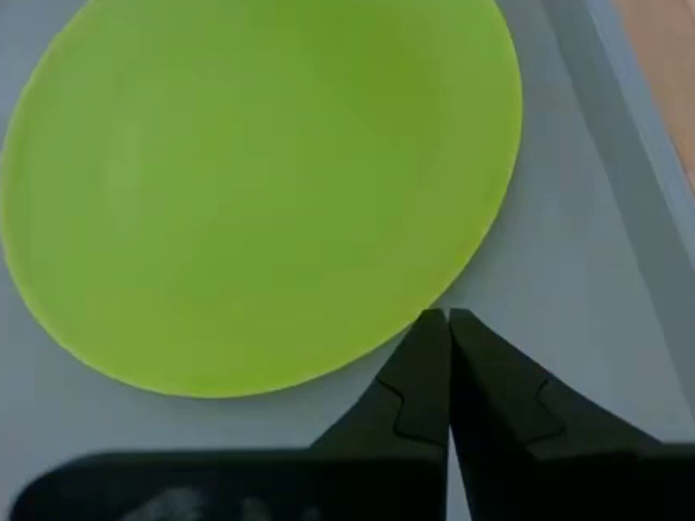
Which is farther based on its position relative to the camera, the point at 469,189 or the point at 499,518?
the point at 469,189

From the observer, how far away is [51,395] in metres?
0.245

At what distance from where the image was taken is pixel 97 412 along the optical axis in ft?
0.776

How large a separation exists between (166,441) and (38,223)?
119 millimetres

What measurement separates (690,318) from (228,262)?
18.2 cm

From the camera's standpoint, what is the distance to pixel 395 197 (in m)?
0.221

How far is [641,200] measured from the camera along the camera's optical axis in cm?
19.5

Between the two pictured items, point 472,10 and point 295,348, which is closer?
point 295,348

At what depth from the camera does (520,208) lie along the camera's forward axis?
0.706ft

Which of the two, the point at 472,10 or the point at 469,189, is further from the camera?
the point at 472,10

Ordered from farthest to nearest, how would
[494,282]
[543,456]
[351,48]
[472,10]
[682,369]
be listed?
[351,48], [472,10], [494,282], [682,369], [543,456]

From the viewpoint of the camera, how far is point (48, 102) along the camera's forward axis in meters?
0.279

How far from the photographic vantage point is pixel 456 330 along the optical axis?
9.2cm

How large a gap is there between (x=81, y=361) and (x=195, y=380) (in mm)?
69

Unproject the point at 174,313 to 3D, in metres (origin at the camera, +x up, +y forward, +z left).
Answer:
(-0.022, 0.231, 0.071)

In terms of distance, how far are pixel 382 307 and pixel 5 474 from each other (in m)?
0.177

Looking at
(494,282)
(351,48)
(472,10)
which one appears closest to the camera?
(494,282)

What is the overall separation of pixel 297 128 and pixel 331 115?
17 mm

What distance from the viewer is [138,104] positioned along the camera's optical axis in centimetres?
27.5

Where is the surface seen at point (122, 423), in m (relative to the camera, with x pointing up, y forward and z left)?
(-0.068, 0.232, 0.093)

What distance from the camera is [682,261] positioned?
179 millimetres

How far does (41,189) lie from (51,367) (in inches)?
3.31

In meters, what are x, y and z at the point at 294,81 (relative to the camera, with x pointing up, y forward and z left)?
(0.086, 0.257, 0.025)
